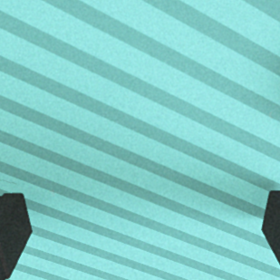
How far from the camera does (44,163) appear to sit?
0.115m

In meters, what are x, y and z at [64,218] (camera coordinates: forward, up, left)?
(0.132, -0.038, 0.037)

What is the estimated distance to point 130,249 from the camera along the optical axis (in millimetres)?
143

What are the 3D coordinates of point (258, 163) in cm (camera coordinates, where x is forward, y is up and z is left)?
(11.4, -1.0, -5.2)

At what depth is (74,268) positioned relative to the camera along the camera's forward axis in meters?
0.151

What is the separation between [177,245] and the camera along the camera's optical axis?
0.141 meters

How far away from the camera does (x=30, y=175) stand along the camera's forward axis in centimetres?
11.9

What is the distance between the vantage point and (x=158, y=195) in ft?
0.406

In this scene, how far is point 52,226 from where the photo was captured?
0.135m

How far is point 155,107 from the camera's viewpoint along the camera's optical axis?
0.332 feet

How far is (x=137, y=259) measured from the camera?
0.480 feet
